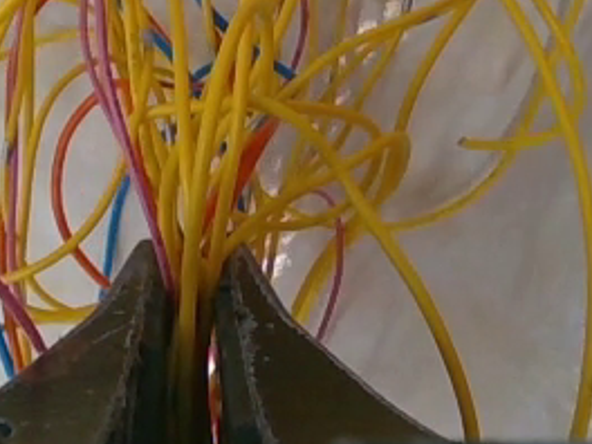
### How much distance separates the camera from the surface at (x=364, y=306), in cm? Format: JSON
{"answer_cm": 20}

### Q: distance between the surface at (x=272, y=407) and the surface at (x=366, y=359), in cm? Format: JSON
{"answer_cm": 12}

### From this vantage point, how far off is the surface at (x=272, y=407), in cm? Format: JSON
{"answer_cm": 8}

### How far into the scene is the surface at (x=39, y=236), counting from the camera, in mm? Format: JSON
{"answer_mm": 214}

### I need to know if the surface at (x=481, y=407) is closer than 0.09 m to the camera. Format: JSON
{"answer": false}

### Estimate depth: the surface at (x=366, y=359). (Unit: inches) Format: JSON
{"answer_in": 8}

